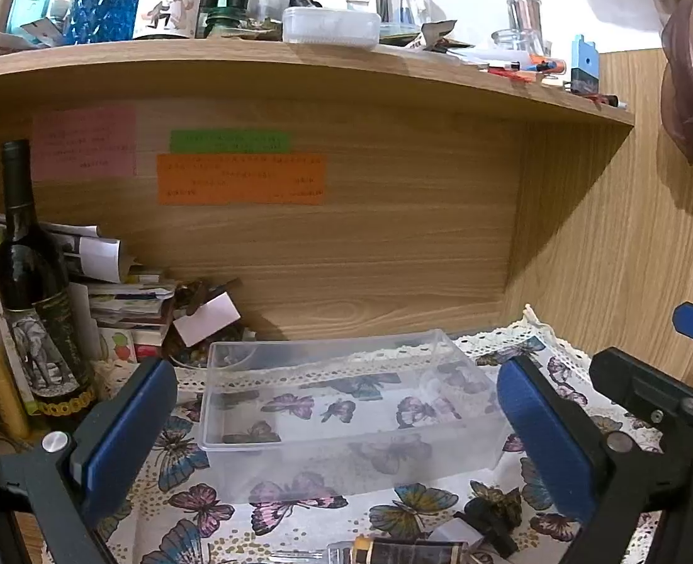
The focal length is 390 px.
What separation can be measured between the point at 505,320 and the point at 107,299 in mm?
583

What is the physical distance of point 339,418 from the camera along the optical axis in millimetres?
400

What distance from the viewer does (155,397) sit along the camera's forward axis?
0.305ft

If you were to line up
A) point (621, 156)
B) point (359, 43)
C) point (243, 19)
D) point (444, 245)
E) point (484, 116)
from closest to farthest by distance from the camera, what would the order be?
point (359, 43) → point (243, 19) → point (621, 156) → point (484, 116) → point (444, 245)

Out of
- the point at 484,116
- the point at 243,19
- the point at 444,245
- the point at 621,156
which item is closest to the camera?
the point at 243,19

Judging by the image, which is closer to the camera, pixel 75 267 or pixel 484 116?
pixel 75 267

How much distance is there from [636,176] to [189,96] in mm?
535

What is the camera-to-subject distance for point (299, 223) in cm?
48.7

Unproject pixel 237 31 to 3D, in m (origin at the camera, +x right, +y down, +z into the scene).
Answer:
(-0.075, -0.170, 0.218)

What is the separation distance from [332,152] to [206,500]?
0.408 m

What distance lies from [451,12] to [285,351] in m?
0.528

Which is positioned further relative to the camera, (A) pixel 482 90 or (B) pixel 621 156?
(B) pixel 621 156

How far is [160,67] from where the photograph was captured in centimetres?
21.4

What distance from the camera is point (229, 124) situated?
0.416m

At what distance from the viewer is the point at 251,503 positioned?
0.277 meters

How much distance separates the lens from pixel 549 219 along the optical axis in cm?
50.8

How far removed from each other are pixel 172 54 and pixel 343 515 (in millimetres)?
360

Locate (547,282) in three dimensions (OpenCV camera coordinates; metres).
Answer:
(0.299, 0.006, 0.521)

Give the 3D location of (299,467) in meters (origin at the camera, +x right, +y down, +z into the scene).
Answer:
(-0.035, 0.142, 0.269)

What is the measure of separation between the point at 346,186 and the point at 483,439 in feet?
1.119

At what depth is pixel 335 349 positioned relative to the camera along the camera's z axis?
1.410 ft

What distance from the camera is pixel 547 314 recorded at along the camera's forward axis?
52.4 centimetres

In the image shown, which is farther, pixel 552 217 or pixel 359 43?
pixel 552 217
